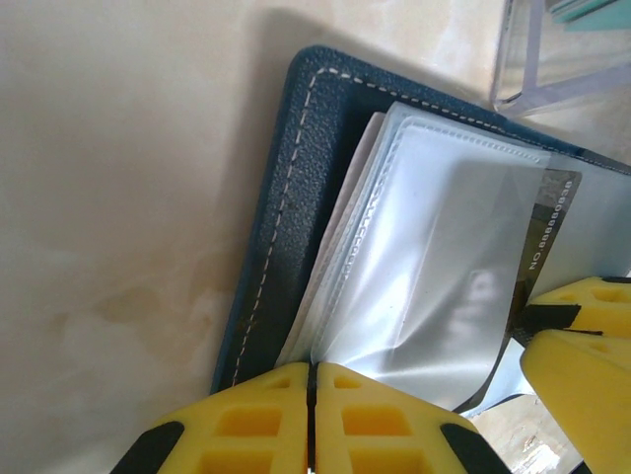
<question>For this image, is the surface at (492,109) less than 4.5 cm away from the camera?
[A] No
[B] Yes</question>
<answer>[A] No</answer>
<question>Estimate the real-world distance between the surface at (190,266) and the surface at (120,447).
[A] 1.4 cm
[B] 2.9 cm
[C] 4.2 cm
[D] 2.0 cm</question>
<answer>[C] 4.2 cm</answer>
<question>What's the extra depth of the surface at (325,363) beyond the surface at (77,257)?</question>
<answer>2.6 cm</answer>
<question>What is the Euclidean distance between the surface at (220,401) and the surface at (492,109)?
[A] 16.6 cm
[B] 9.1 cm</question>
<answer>[B] 9.1 cm</answer>
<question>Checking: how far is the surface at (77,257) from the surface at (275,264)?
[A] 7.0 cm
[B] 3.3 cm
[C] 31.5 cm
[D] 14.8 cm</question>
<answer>[B] 3.3 cm</answer>
